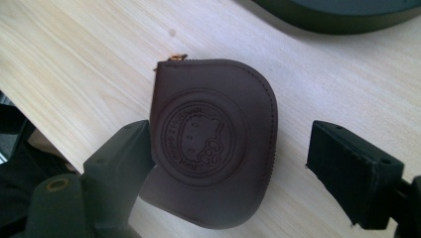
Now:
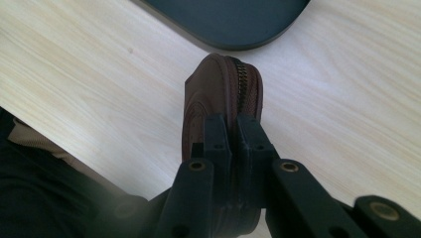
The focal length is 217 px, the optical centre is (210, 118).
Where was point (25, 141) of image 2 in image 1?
[41, 145]
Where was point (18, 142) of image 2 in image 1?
[35, 145]
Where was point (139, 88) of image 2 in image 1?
hidden
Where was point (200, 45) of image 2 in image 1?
[278, 24]
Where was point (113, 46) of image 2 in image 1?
[150, 26]
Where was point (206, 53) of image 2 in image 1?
[284, 36]
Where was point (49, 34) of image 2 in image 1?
[73, 11]
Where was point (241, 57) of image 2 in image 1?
[349, 44]
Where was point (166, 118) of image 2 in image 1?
hidden
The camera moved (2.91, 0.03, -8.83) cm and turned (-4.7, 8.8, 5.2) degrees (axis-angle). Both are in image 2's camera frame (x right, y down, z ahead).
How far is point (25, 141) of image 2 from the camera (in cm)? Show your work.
In image 1: (41, 145)
Lens distortion: small
With the camera's turn undone = (41, 145) rotated by (4.7, -8.8, -5.2) degrees = (-15, 149)
Disparity in x = -15 - 25 = -40 px
Pixels from centre = -15 - 210 = -225 px
Depth = (focal length * move right - pixels from centre * move ahead) / disparity = (217 * 2.91 - (-225) * (-8.83)) / (-40) = (631.47 - 1986.75) / (-40) = -1355.28 / (-40) = 33.9 cm
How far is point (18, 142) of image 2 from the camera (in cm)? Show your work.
In image 1: (35, 145)
Lens distortion: small
With the camera's turn undone = (35, 145) rotated by (4.7, -8.8, -5.2) degrees = (-23, 149)
Disparity in x = -23 - 18 = -41 px
Pixels from centre = -23 - 210 = -233 px
Depth = (focal length * move right - pixels from centre * move ahead) / disparity = (217 * 2.91 - (-233) * (-8.83)) / (-41) = (631.47 - 2057.39) / (-41) = -1425.92 / (-41) = 34.8 cm
